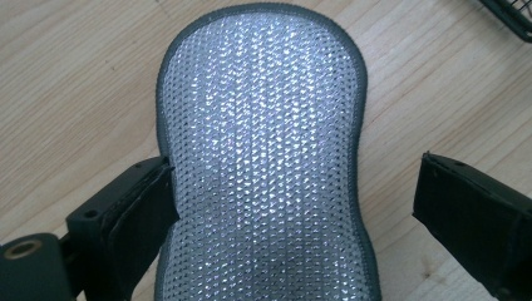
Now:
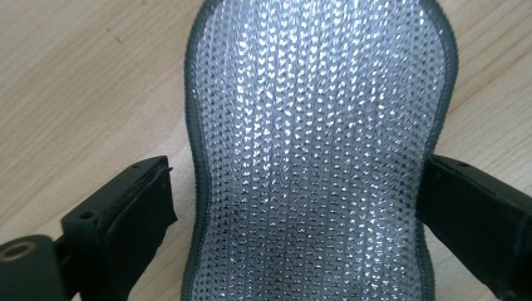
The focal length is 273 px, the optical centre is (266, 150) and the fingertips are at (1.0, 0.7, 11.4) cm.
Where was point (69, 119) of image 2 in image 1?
[69, 128]
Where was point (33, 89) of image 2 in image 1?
[45, 105]
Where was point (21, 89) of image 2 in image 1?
[37, 105]
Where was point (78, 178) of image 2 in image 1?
[69, 176]
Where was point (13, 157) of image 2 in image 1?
[21, 158]
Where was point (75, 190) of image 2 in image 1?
[66, 185]
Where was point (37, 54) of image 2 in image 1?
[52, 80]
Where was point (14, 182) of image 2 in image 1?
[19, 179]
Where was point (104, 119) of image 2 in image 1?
[95, 128]
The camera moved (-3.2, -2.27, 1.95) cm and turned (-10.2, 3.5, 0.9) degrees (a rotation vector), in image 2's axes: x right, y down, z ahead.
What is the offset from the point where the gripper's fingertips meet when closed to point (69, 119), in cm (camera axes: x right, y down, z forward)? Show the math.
Same point in image 1: (69, 128)
Lens distortion: small
Corrected for the turn = (69, 128) rotated by (10.2, -3.5, -0.9) degrees = (35, 79)
Shift in y = 79 - 119 = -40 px
Pixels from centre = 79 - 150 = -71 px
Depth = (focal length * move down - pixels from centre * move ahead) / shift = (273 * (-2.27) - (-71) * 1.95) / (-40) = (-619.71 - (-138.45)) / (-40) = -481.26 / (-40) = 12.0 cm
Right of the camera = (x - centre x) * depth / focal length = (69 - 266) * 12.0 / 273 = -8.7 cm
Down from the camera = (y - centre y) * depth / focal length = (119 - 150) * 12.0 / 273 = -1.4 cm
Offset = (right, down, depth) - fingertips = (-8.7, -1.4, 12.0) - (1.0, 0.7, 11.4) = (-9.7, -2.1, 0.6) cm
Between the fingers? no
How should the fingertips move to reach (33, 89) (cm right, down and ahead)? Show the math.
Same point in image 1: (45, 105)
Lens distortion: small
Corrected for the turn = (45, 105) rotated by (10.2, -3.5, -0.9) degrees = (3, 53)
Shift in y = 53 - 89 = -36 px
Pixels from centre = 53 - 150 = -97 px
Depth = (focal length * move down - pixels from centre * move ahead) / shift = (273 * (-2.27) - (-97) * 1.95) / (-36) = (-619.71 - (-189.15)) / (-36) = -430.56 / (-36) = 12.0 cm
Right of the camera = (x - centre x) * depth / focal length = (33 - 266) * 12.0 / 273 = -10.2 cm
Down from the camera = (y - centre y) * depth / focal length = (89 - 150) * 12.0 / 273 = -2.7 cm
Offset = (right, down, depth) - fingertips = (-10.2, -2.7, 12.0) - (1.0, 0.7, 11.4) = (-11.2, -3.4, 0.6) cm
Between the fingers? no
